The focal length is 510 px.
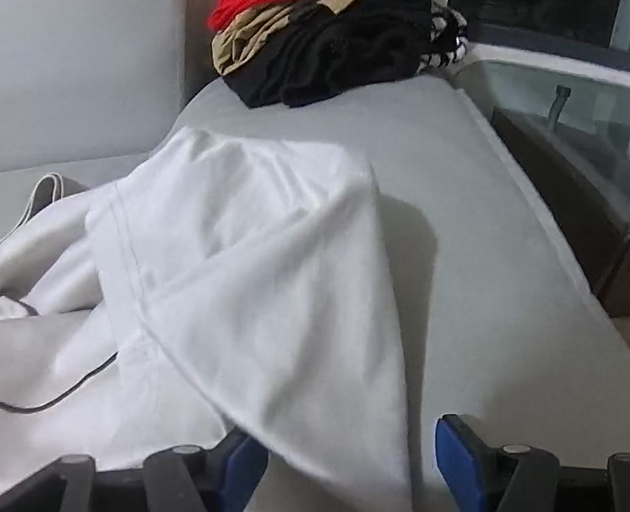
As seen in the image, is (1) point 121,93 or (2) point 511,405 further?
(1) point 121,93

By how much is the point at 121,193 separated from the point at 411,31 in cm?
31.0

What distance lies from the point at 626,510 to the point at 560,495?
0.63 inches

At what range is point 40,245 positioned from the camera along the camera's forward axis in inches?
10.70

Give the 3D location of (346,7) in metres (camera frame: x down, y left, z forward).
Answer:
(-0.218, -0.024, 0.406)

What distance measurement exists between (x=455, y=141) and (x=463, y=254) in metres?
0.134

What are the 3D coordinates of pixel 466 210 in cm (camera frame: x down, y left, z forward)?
(-2.6, -8.4, 27.4)

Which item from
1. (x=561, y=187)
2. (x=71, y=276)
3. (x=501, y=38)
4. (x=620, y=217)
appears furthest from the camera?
(x=501, y=38)

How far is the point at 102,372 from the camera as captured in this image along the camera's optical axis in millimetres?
246

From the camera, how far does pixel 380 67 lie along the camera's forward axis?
1.391 feet

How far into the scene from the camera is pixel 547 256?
258 millimetres

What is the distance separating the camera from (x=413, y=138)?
0.342 metres

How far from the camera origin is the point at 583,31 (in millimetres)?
775

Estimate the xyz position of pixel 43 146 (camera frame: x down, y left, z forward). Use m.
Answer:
(-0.135, 0.319, 0.529)

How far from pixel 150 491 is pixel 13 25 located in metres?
0.627

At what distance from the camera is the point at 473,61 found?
72.8cm

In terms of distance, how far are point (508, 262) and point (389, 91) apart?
0.743ft

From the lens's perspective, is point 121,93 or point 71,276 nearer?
point 71,276

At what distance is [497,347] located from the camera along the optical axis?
19.6 cm

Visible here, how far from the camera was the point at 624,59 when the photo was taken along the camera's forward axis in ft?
2.628

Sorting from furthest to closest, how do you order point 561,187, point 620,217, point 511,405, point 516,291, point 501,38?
point 501,38 → point 561,187 → point 620,217 → point 516,291 → point 511,405

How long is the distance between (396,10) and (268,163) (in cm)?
27.2

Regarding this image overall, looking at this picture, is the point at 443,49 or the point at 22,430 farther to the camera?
the point at 443,49
